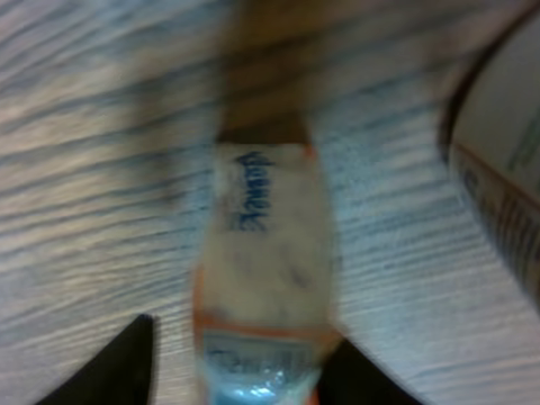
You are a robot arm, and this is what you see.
Point x=89, y=165 has a depth from the camera of nine centimetres.
Point x=89, y=165 lies at a distance from point x=252, y=371 of about seven centimetres.
Of point x=464, y=361 and point x=285, y=266, the more remote from the camera is point x=464, y=361.
Judging by eye, point x=511, y=228 is seven centimetres from the camera.
The camera's distance to point x=252, y=371 comes out to seven centimetres.
The z-distance from the camera to point x=363, y=86 is eight centimetres.
